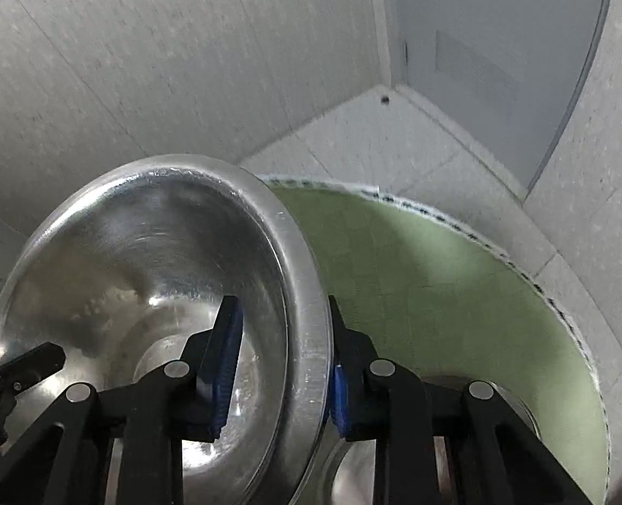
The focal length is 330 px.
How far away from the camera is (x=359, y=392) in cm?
7.7

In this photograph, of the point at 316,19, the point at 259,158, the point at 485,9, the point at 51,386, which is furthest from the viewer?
the point at 259,158

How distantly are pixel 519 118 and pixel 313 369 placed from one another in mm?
1303

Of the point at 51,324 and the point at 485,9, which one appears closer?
the point at 51,324

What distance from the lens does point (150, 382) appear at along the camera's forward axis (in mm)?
72

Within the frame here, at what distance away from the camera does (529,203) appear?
1.17 metres

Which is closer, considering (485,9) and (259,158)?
(485,9)

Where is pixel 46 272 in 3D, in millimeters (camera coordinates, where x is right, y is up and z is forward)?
(-148, -15, 146)

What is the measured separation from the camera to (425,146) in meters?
1.35

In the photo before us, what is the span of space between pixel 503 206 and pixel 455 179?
9.52 inches

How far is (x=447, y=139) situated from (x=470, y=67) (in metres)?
0.35

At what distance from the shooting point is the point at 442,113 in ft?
4.58

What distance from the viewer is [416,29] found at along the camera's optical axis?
1.18 m

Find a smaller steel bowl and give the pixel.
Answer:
(353,491)

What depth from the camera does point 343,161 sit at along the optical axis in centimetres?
141.0

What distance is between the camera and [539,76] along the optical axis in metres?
0.80

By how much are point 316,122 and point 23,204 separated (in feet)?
4.66

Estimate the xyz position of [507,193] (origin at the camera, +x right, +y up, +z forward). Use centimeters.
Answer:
(83.9, 22.6, 123.7)
